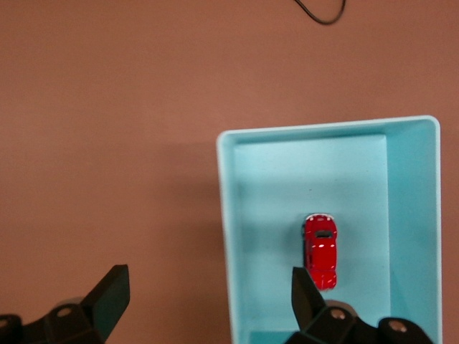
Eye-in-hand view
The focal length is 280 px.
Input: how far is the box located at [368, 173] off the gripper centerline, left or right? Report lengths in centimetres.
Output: Should be 21.1 cm to the right.
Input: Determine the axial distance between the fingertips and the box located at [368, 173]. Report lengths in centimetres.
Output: Around 23.6 cm forward.
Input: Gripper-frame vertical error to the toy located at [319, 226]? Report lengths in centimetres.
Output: You'd move 3.8 cm down.
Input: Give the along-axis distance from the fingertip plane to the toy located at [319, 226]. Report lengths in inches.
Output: About 8.4 in, forward only.
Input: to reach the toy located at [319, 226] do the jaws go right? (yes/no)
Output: yes
